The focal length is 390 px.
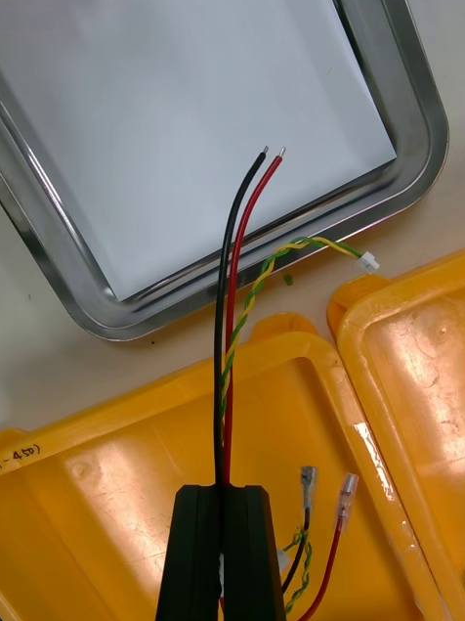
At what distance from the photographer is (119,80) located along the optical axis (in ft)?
0.797

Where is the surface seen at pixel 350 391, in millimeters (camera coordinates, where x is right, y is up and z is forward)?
(67, -46, 222)

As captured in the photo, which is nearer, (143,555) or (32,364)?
(32,364)

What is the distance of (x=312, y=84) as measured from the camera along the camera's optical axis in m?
0.238

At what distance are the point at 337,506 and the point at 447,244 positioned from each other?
0.723 ft

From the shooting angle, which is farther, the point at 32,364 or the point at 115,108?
the point at 32,364

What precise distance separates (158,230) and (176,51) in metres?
0.111

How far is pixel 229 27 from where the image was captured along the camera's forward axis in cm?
23.2

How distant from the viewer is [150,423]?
1.015ft

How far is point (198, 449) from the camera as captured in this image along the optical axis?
312mm

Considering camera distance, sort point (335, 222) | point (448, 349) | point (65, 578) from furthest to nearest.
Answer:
point (65, 578) > point (448, 349) > point (335, 222)

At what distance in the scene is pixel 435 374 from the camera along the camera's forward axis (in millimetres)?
285

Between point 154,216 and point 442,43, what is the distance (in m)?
0.206

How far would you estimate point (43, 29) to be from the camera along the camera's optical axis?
238mm

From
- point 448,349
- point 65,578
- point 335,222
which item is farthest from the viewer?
point 65,578

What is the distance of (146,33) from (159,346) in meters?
0.208

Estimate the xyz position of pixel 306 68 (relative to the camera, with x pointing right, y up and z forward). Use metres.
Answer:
(0.045, 0.149, 0.236)

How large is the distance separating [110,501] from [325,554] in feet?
0.630

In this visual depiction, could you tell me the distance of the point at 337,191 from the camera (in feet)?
0.828

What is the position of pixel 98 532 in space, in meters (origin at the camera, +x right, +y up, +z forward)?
(-0.120, -0.199, 0.340)

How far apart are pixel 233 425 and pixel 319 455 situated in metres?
0.072

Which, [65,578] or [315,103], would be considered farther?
[65,578]

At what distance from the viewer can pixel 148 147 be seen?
0.828 ft
